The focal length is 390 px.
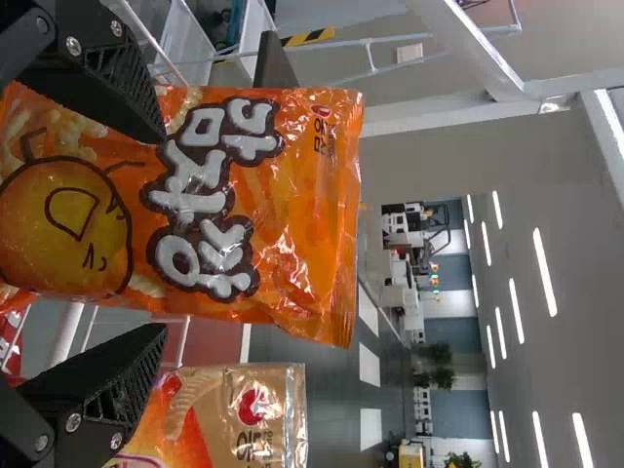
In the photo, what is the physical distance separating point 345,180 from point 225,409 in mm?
134

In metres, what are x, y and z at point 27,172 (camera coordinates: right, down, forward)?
(-0.150, -0.031, 0.198)

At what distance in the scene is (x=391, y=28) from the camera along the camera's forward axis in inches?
72.51

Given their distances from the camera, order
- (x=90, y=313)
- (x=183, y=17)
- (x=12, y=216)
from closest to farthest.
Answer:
(x=12, y=216), (x=90, y=313), (x=183, y=17)

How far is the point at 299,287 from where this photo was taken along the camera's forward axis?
0.205m

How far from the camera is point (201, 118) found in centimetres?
22.5

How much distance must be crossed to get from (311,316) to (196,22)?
2270 mm

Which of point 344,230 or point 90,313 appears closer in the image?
point 344,230

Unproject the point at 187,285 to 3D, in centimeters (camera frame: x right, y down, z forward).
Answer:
(-6.7, 2.8, 19.9)

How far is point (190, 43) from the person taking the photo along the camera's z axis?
1.970 metres

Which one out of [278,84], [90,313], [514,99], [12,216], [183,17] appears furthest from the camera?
[183,17]

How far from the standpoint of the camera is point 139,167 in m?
0.204

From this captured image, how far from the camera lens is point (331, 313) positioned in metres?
0.209

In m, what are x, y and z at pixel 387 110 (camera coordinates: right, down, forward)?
(0.049, -0.084, 0.264)

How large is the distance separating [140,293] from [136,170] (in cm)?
6.6

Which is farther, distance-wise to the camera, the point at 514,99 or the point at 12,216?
the point at 514,99

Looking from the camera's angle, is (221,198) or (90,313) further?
(90,313)

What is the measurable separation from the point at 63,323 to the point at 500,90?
0.327 m

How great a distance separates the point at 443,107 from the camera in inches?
9.95

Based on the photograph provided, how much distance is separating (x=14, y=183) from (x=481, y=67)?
0.858 ft

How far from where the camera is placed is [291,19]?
85.32 inches

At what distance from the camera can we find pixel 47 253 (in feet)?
0.643
